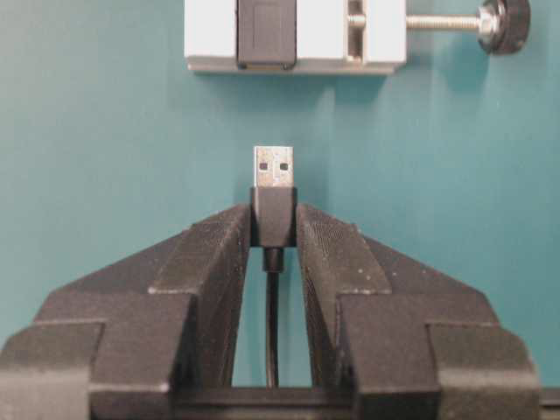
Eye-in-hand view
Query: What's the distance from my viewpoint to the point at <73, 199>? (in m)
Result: 0.145 meters
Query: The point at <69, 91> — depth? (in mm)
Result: 145 millimeters
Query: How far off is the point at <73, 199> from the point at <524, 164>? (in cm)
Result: 11.7 centimeters
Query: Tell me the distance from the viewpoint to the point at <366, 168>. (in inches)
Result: 5.8 inches
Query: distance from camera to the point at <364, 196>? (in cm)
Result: 14.7 centimeters
